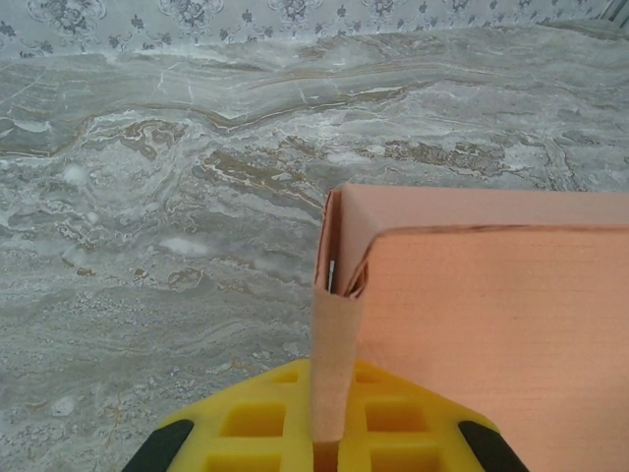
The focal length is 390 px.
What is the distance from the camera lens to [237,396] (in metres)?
0.07

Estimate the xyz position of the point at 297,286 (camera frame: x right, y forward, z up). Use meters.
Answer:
(-0.015, 0.262, -0.034)

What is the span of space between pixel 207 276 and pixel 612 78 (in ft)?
1.80

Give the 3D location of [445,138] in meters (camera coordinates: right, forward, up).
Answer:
(0.123, 0.374, 0.096)

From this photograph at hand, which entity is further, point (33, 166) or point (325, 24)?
point (325, 24)

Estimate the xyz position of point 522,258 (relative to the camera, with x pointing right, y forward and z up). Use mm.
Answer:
(48, 90, -5)

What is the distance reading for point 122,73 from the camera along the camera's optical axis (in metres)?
0.37

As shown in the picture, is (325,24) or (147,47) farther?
(325,24)

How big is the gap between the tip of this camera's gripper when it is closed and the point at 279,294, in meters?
0.17

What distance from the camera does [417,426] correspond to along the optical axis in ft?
0.22

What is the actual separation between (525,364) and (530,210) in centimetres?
5.0

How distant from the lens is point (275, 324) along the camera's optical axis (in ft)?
0.81

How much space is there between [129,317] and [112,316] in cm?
1.0

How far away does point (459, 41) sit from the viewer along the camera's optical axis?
1.607ft

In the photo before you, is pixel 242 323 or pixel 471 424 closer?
pixel 471 424

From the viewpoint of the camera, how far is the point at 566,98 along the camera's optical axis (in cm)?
44.3

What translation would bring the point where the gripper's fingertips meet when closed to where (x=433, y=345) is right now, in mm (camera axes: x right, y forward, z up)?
(29, 8, 7)

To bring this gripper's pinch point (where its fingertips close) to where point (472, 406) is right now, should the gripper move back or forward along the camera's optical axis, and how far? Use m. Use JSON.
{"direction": "forward", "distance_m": 0.018}

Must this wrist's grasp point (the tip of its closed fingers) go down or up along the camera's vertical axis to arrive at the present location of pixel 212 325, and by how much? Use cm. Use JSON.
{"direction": "down", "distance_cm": 2.1}

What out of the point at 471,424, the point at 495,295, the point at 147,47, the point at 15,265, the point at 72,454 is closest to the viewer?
the point at 471,424

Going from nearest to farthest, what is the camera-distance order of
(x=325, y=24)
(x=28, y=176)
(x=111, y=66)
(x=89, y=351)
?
(x=89, y=351)
(x=28, y=176)
(x=111, y=66)
(x=325, y=24)

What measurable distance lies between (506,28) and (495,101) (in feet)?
0.62

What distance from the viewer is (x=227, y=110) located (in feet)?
1.17

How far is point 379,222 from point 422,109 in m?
0.37

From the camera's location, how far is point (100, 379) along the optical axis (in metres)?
0.21

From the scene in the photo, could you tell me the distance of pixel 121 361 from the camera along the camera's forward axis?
0.724 feet

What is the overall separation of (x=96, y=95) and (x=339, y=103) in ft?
0.74
